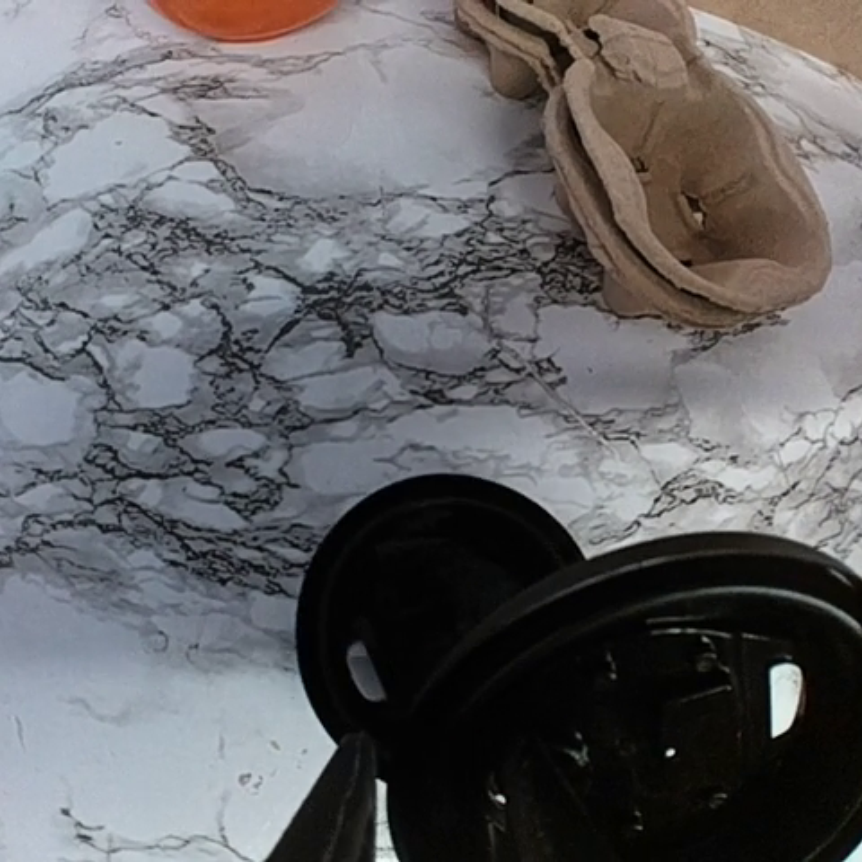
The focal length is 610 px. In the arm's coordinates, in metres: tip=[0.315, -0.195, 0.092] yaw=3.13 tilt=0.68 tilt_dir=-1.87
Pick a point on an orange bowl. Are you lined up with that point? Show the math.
Orange bowl: at (214, 26)
Spot straight below the gripper: (440, 758)
Offset right in the image: about -0.071 m
Offset up in the image: about 0.230 m
Image right, in the arm's axes = (cos(yaw), sin(yaw)) = (cos(3.13), sin(3.13)) = (-1.000, 0.012)
Image up, in the arm's axes = (-sin(yaw), cos(yaw)) = (-0.012, -1.000)
Move = offset right * image right + offset up * image up = -0.071 * (-1.000, 0.012) + 0.230 * (-0.012, -1.000) = (0.068, -0.231) m
New position = tip + move = (0.315, -0.195) + (0.068, -0.231) = (0.383, -0.426) m
Distance to move = sqrt(0.068^2 + (-0.231)^2) = 0.241 m
Lined up (within 0.02 m)? 0.241 >= 0.02, so no
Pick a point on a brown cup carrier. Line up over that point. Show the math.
Brown cup carrier: at (685, 189)
Spot straight below the gripper: (440, 758)
Offset right in the image: about 0.122 m
Offset up in the image: about 0.180 m
Image right, in the arm's axes = (cos(yaw), sin(yaw)) = (cos(3.13), sin(3.13)) = (-1.000, 0.012)
Image up, in the arm's axes = (-sin(yaw), cos(yaw)) = (-0.012, -1.000)
Move = offset right * image right + offset up * image up = 0.122 * (-1.000, 0.012) + 0.180 * (-0.012, -1.000) = (-0.124, -0.179) m
New position = tip + move = (0.315, -0.195) + (-0.124, -0.179) = (0.191, -0.374) m
Distance to move = sqrt((-0.124)^2 + (-0.179)^2) = 0.218 m
Lined up before the move (within 0.02 m)? 0.218 >= 0.02, so no
